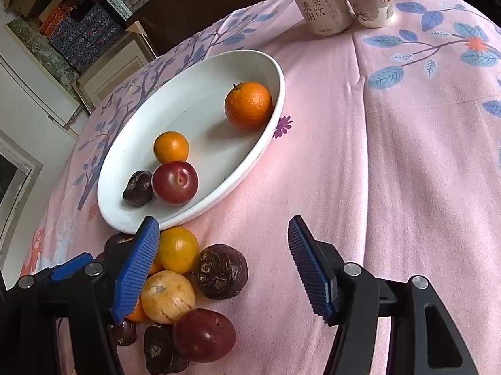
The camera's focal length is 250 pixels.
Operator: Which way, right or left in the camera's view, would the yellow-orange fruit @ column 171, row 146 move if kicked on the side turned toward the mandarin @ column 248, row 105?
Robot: left
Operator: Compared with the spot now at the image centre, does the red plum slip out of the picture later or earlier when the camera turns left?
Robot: later
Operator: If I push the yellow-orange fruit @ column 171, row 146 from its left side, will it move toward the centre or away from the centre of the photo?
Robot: toward the centre
